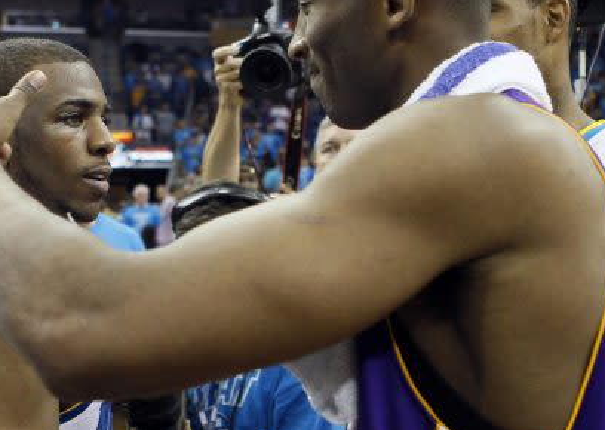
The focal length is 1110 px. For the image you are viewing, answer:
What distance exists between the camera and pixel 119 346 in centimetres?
107

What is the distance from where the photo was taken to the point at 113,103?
97.9 ft

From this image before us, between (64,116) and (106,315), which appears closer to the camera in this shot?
(106,315)

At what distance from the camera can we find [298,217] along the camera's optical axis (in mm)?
1118

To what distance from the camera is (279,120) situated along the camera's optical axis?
26217 millimetres

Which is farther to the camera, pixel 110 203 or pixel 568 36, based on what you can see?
pixel 110 203

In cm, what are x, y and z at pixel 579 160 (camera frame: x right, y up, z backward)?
(30, 6, -123)

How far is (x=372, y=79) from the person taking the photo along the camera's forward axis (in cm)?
136

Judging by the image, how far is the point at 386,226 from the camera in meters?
1.13

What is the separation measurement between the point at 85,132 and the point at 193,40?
31.0 meters

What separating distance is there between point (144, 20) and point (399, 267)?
32.1m

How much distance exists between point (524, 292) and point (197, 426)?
1902 mm

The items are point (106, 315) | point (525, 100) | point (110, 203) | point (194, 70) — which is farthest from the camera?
point (194, 70)

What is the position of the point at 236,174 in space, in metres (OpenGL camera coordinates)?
(-0.23, 0.14, -3.95)

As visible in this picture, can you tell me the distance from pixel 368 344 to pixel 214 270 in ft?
0.86

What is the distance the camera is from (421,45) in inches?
53.0

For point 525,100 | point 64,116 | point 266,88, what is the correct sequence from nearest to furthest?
point 525,100
point 64,116
point 266,88

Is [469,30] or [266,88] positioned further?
[266,88]

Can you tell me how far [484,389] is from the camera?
1.21 metres

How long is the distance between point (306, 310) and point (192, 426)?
1932 millimetres

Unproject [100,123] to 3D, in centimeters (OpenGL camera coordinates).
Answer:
(-40, 18, -222)

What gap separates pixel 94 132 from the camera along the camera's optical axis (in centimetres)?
219

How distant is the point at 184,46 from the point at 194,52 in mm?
779
